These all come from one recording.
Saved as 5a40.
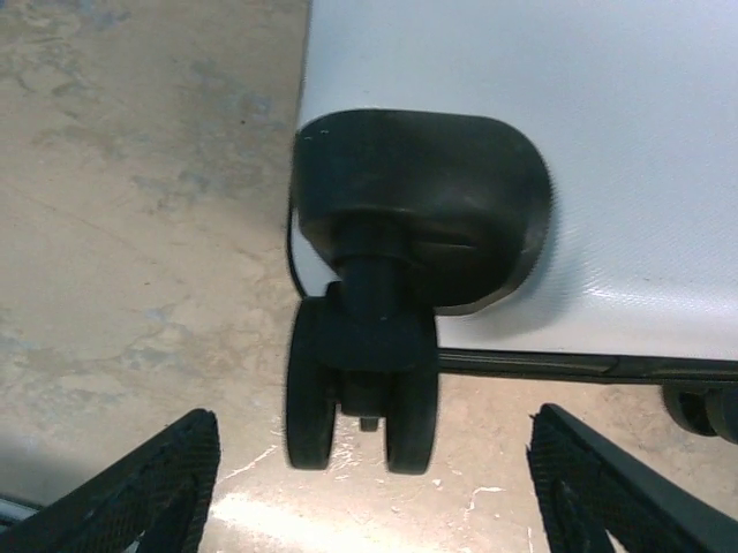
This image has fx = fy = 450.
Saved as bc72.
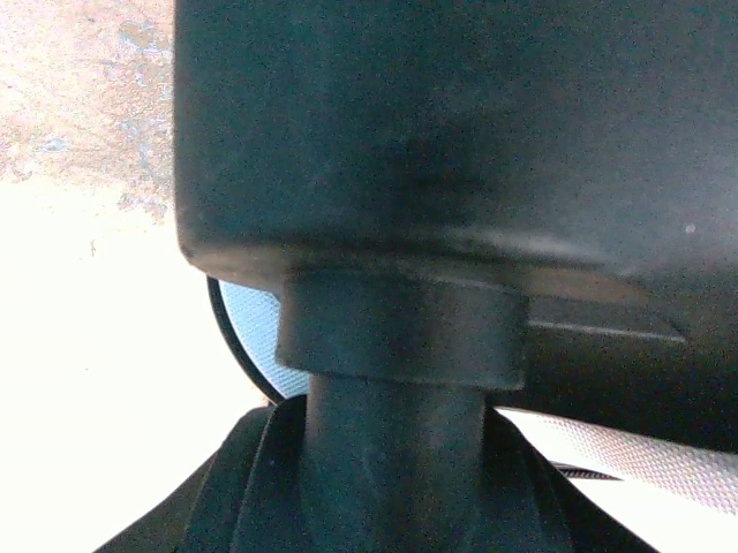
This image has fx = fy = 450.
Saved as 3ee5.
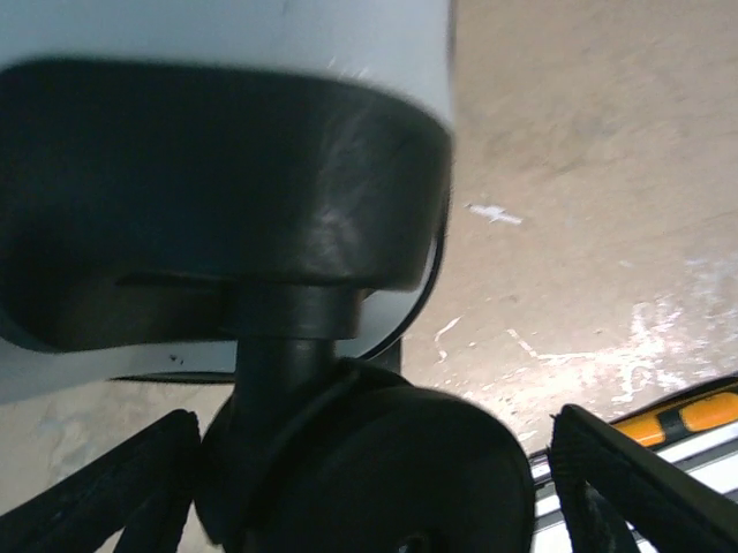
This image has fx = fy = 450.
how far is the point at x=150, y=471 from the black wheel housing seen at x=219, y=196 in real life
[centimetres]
Around 5.0 cm, point to point.

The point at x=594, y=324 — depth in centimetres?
Roughly 28.0 cm.

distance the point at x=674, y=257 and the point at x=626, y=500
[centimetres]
Roughly 26.1 cm in a straight line.

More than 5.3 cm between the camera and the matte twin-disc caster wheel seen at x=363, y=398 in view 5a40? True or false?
true

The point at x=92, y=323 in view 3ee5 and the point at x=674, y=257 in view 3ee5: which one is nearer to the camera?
the point at x=92, y=323 in view 3ee5

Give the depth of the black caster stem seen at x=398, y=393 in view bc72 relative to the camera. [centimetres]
About 6.2 cm.

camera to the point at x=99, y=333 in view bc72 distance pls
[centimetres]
22.5 cm from the camera.

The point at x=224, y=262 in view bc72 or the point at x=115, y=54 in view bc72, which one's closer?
The point at x=224, y=262 in view bc72 sits closer.

